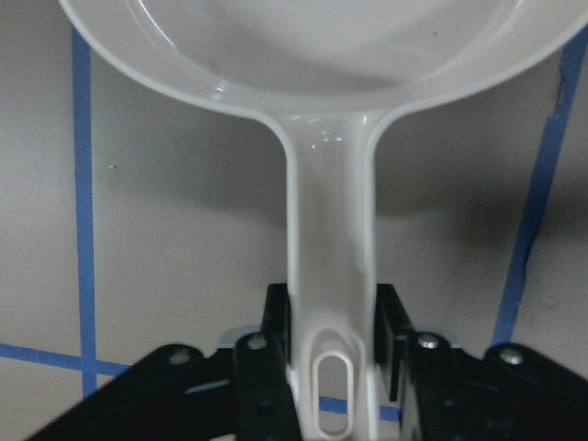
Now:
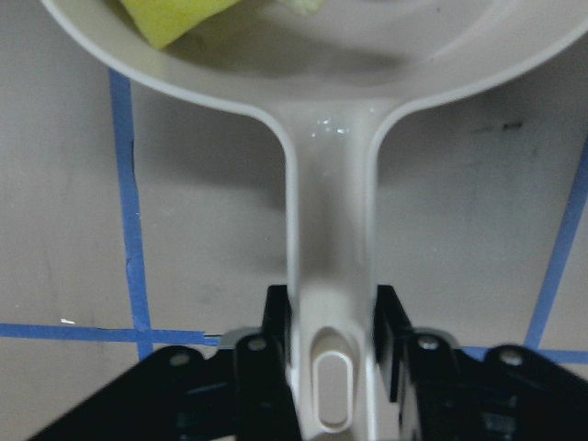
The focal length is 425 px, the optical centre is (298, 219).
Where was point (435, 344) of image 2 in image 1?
on the gripper
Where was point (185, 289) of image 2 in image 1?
hidden
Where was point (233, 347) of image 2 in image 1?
on the gripper
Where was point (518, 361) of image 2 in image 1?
on the gripper
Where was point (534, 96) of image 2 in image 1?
out of view
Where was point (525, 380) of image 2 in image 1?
on the gripper
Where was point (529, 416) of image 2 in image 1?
on the gripper
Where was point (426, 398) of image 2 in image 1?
on the gripper
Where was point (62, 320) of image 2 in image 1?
hidden
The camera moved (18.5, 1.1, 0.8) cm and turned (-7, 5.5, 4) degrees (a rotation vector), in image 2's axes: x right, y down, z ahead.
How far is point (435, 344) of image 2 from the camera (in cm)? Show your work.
In image 1: it moves with the camera, so can't triangulate
Depth by eye ≈ 10.8 cm
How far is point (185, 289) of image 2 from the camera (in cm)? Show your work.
In image 1: hidden, so can't triangulate
Depth by eye ≈ 23.7 cm
